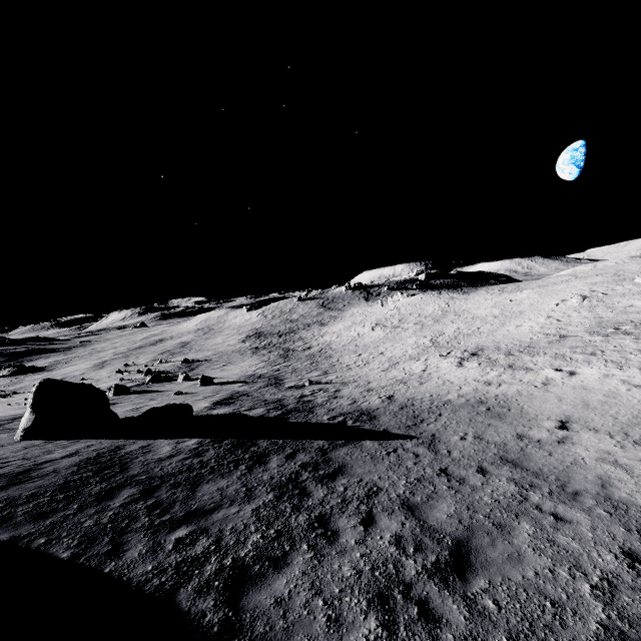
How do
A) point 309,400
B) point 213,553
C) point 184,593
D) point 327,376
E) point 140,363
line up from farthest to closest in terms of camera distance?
point 140,363, point 327,376, point 309,400, point 213,553, point 184,593

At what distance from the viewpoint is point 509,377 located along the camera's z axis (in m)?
19.4

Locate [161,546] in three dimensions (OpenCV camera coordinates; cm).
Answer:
(-320, 455, 645)

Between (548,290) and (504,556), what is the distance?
4741 centimetres

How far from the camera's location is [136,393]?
105ft

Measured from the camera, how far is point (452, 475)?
9078 mm

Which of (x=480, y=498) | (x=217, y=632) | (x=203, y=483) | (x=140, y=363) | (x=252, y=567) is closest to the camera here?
(x=217, y=632)

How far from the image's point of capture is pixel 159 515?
7.52 metres

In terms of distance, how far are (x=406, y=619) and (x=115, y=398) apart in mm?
32197

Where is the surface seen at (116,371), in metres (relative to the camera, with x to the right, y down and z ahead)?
(-35.45, 8.80, 55.75)

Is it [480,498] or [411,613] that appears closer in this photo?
[411,613]

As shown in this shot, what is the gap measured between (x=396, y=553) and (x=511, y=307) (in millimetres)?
43362

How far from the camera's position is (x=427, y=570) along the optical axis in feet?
18.6

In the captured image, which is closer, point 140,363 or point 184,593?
point 184,593

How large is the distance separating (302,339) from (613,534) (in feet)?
199

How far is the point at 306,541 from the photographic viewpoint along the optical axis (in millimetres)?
6523

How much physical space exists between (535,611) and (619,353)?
2035 cm

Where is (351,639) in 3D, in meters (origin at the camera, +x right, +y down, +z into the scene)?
(0.43, 4.46, 4.48)

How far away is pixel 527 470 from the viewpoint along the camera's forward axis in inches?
357

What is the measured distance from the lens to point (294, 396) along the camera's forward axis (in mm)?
21000

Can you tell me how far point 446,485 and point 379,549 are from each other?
322cm

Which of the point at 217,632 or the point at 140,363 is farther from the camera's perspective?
the point at 140,363

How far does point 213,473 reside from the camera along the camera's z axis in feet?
31.6
